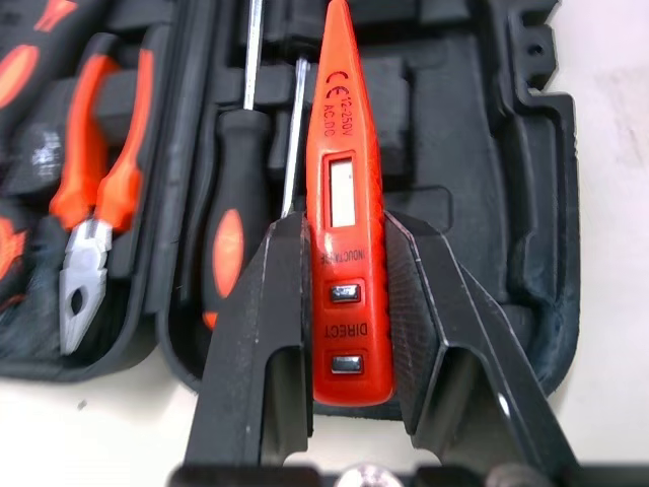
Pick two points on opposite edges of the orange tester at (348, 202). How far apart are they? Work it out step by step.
Physical size ≈ 1.8 cm
Edge pixels: (306, 205), (383, 201)
Apparent size = sqrt((383 - 306)^2 + (205 - 201)^2) = 77 px
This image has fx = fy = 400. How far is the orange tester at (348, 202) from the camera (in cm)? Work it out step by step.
Depth = focal length * physical size / apparent size = 400 * 1.8 / 77 = 9.4 cm
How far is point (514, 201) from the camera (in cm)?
14.7
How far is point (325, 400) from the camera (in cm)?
8.1
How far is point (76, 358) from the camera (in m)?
0.16
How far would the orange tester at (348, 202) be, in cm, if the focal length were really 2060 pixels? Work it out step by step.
Depth = focal length * physical size / apparent size = 2060 * 1.8 / 77 = 48.2 cm
